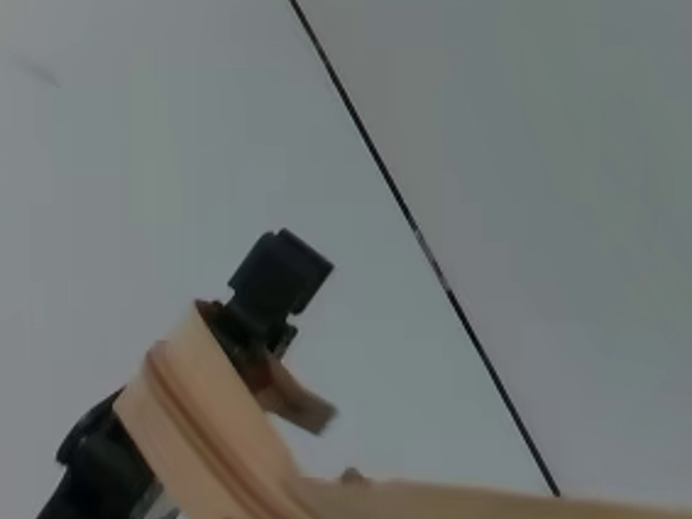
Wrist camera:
The image puts the surface at (429, 471) at a depth of 97 cm.
A straight line from the surface at (507, 55) to the surface at (353, 427) would be 26 cm long.
The camera sees the surface at (353, 427) at a depth of 95 cm.
